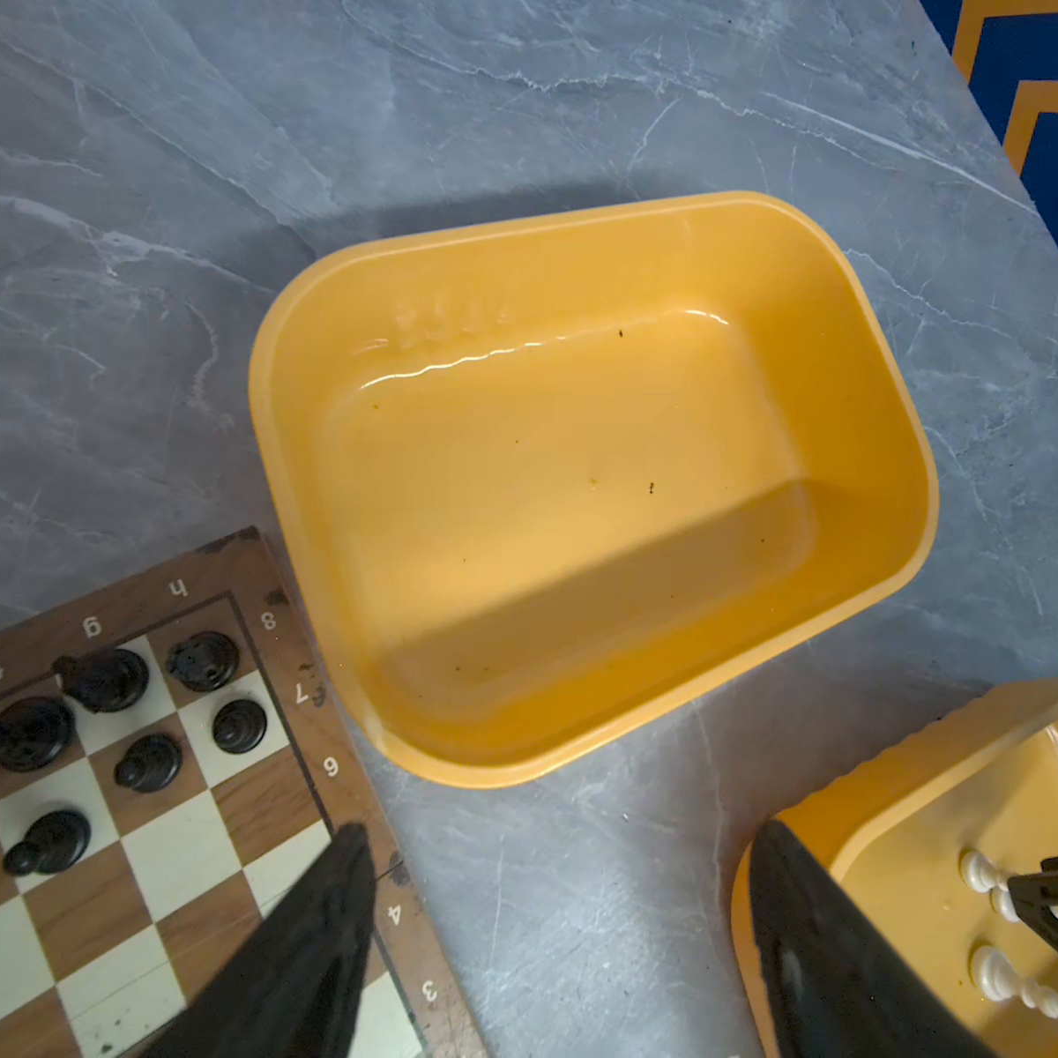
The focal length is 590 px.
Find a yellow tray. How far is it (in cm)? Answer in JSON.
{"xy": [595, 446], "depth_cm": 27.1}
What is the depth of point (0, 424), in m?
0.207
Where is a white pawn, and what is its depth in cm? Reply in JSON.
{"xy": [994, 975], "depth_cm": 26.4}
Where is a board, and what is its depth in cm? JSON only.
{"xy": [84, 953], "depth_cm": 17.1}
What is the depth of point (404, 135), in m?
0.281
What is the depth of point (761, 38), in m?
0.374
